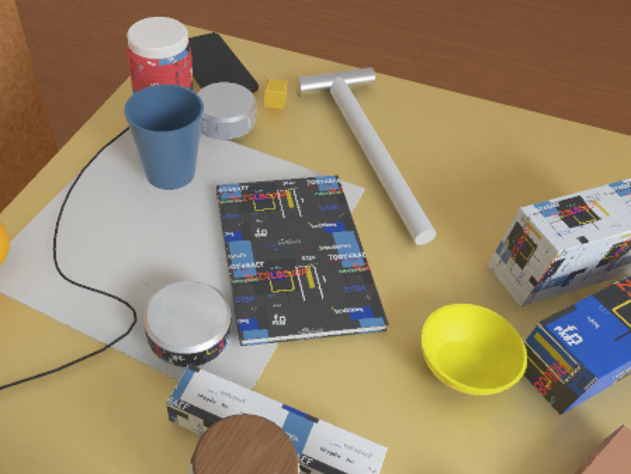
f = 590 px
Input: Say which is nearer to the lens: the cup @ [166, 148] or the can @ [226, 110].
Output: The cup is nearer the lens.
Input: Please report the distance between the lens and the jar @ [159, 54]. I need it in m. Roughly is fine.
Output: Close to 0.71m.
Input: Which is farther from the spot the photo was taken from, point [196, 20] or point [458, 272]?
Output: The farther one is point [196, 20].
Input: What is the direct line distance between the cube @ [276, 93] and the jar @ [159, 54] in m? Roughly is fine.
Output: Roughly 0.17m.
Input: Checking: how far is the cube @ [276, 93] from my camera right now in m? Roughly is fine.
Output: It's about 0.82m away.
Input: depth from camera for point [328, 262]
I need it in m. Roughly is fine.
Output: Estimated at 0.65m.
